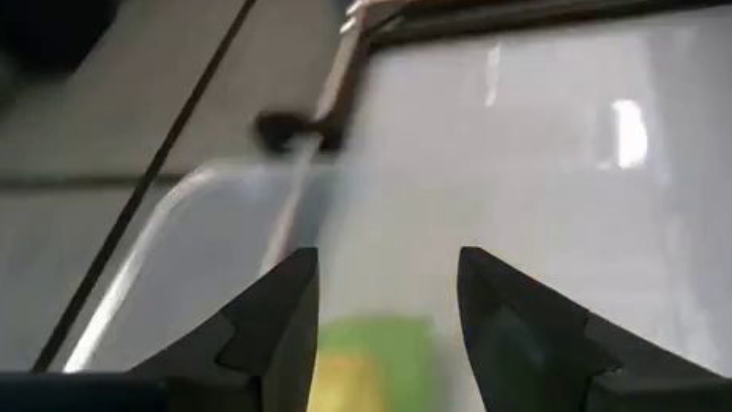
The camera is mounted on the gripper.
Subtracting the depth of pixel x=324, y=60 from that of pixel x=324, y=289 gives -67.8 in.
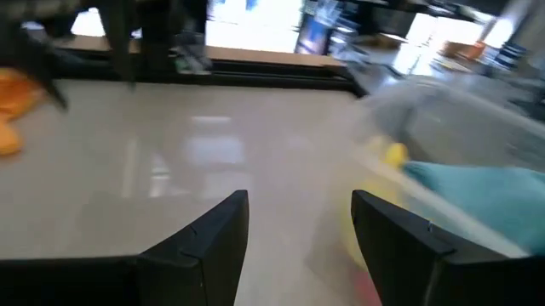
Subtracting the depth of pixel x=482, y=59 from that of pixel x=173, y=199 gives -130.4 in.
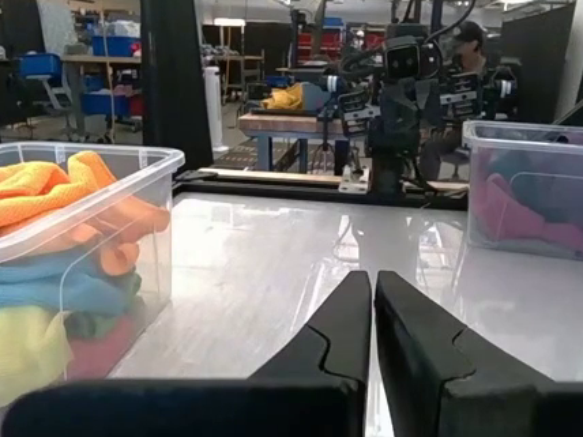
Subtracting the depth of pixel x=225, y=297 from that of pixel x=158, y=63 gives 115.5 in.
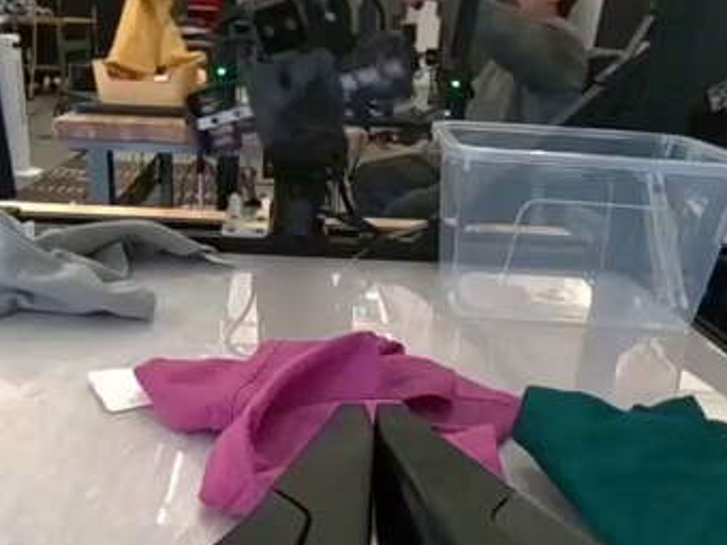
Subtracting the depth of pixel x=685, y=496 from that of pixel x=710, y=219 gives 8.3 in.
